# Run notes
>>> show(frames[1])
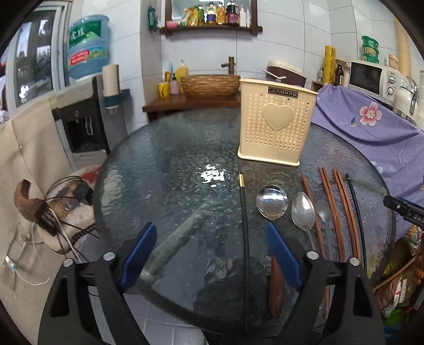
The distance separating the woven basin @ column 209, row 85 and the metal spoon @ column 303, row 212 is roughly 83 centimetres.
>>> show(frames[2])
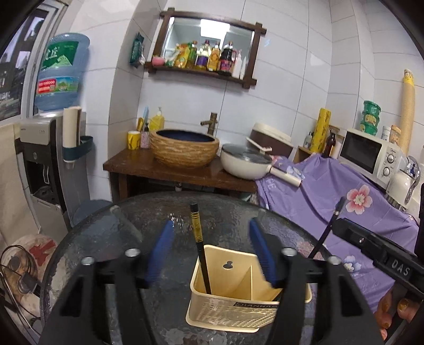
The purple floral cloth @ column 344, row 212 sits 61 centimetres from the camera.
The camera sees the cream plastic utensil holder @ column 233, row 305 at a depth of 13 centimetres.
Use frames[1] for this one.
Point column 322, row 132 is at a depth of 50 centimetres.
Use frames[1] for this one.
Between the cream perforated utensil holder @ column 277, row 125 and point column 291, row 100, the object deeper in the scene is the cream perforated utensil holder @ column 277, row 125.
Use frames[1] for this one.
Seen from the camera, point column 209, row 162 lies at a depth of 32 centimetres.
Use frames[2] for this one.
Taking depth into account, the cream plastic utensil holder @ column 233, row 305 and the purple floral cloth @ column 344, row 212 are 80 centimetres apart.
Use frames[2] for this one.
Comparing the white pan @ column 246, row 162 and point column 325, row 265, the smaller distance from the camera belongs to point column 325, row 265.
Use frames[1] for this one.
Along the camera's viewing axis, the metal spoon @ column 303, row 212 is 19 centimetres out.
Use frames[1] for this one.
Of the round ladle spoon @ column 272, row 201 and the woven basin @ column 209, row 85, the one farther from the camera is the woven basin.
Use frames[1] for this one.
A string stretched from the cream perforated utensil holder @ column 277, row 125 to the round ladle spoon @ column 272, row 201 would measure 15 centimetres.
